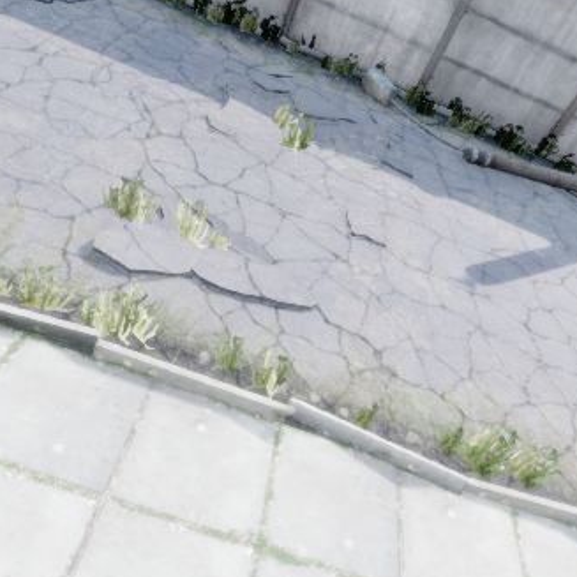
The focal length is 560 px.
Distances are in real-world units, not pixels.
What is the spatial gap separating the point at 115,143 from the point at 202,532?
14.9 ft

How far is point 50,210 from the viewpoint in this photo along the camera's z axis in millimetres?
5207

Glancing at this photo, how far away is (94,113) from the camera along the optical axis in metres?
6.77

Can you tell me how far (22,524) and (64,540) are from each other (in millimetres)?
250

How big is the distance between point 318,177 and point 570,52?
690 centimetres

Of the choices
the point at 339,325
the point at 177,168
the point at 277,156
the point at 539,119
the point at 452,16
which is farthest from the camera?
the point at 539,119

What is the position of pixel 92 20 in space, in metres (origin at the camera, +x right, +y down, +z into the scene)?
(-3.04, -4.17, 8.84)

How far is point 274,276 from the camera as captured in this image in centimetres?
562

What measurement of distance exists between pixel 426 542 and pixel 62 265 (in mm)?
3581

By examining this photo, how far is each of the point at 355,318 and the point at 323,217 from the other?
172 centimetres

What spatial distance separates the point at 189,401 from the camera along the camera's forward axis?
418 centimetres

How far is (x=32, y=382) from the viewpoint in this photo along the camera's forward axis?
12.6 feet

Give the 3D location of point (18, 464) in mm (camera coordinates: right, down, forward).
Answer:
(-1626, 1064, 3407)

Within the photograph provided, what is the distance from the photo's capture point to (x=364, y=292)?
19.7 ft

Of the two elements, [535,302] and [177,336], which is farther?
[535,302]

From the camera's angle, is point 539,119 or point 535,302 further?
point 539,119

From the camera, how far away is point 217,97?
8.36m

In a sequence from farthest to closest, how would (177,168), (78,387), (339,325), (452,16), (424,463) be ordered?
(452,16)
(177,168)
(339,325)
(424,463)
(78,387)

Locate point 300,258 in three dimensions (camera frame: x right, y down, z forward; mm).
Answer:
(134, -320, 6061)

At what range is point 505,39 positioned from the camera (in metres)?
11.1

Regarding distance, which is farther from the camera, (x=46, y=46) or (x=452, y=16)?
(x=452, y=16)

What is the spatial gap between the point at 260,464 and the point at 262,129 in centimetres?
535

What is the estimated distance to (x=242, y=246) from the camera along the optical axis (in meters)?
5.83
